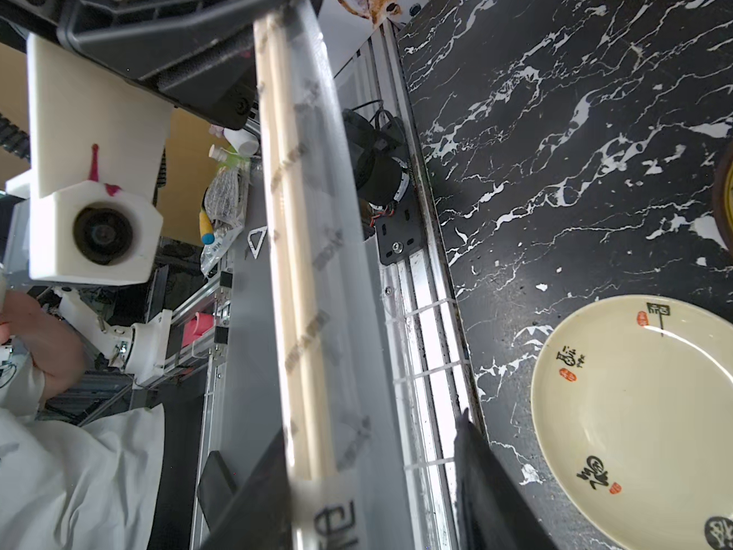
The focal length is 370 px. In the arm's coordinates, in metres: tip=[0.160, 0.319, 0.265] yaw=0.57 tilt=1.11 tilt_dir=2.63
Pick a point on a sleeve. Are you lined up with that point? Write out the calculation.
Sleeve: at (341, 236)
Going straight down, the gripper lands at: (397, 443)
Offset right in the image ≈ 0.011 m, ignoring height (the point only appears left of the landing spot because of the viewpoint)
Offset up in the image ≈ 0.039 m
Image right, in the arm's axes = (cos(yaw), sin(yaw)) = (cos(0.57), sin(0.57)) = (0.842, 0.540)
Image up, in the arm's axes = (-sin(yaw), cos(yaw)) = (-0.540, 0.842)
Move = offset right × image right + offset up × image up = 0.011 × (0.842, 0.540) + 0.039 × (-0.540, 0.842) = (-0.012, 0.039) m
Goal = tip + move = (0.160, 0.319) + (-0.012, 0.039) = (0.148, 0.358) m
Length of the move = √((-0.012)² + 0.039²) = 0.041 m
Lined up (within 0.02 m)? 0.041 ≥ 0.02, so no
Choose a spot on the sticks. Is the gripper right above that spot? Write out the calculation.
Sticks: at (289, 236)
Going straight down, the gripper lands at: (397, 443)
Offset right in the image ≈ 0.005 m, ignoring height (the point only appears left of the landing spot because of the viewpoint)
Offset up in the image ≈ 0.039 m
Image right, in the arm's axes = (cos(yaw), sin(yaw)) = (cos(0.57), sin(0.57)) = (0.842, 0.540)
Image up, in the arm's axes = (-sin(yaw), cos(yaw)) = (-0.540, 0.842)
Move = offset right × image right + offset up × image up = 0.005 × (0.842, 0.540) + 0.039 × (-0.540, 0.842) = (-0.017, 0.036) m
Goal = tip + move = (0.160, 0.319) + (-0.017, 0.036) = (0.143, 0.355) m
Length of the move = √((-0.017)² + 0.036²) = 0.040 m
Lined up (within 0.02 m)? 0.040 ≥ 0.02, so no
